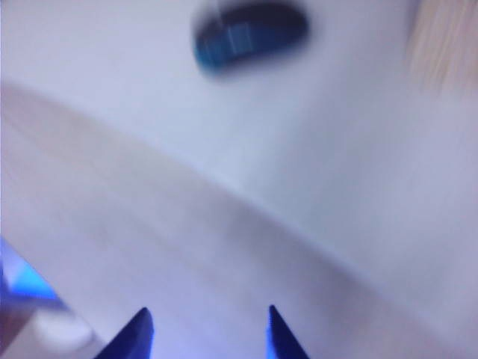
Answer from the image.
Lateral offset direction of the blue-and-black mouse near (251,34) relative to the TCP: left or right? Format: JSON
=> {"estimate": "right"}
